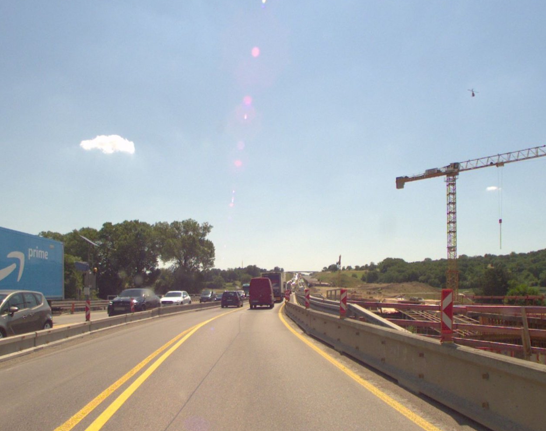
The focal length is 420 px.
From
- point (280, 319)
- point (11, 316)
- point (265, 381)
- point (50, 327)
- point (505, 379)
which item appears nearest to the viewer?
point (505, 379)

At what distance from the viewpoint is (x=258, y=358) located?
8.89 meters

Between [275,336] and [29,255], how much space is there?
1129 centimetres

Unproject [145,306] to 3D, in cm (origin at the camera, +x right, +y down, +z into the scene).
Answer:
(-595, 413, 1885)

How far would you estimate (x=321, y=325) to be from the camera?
1255 centimetres

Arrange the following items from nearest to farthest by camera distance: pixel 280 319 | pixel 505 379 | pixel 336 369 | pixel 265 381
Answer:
1. pixel 505 379
2. pixel 265 381
3. pixel 336 369
4. pixel 280 319

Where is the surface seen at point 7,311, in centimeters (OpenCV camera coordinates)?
(-701, 244, 1017)

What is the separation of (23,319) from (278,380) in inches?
318

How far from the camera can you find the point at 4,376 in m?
6.76

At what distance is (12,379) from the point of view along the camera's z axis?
646 cm

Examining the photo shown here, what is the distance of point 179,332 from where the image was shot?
48.2ft

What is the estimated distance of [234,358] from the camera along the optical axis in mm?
8904

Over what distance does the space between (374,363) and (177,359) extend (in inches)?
159

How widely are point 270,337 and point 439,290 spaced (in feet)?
26.9

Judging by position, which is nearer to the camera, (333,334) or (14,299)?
(333,334)

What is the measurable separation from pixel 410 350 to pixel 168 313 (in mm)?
20305

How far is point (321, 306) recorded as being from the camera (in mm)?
16225

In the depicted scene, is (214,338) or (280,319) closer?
(214,338)

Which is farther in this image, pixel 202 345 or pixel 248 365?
pixel 202 345

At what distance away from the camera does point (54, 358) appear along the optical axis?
28.4 feet

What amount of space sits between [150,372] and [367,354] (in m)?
4.27

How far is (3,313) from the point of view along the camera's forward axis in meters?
10.1

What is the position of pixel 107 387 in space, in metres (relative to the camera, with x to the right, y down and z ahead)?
(-2.58, 2.62, 6.03)
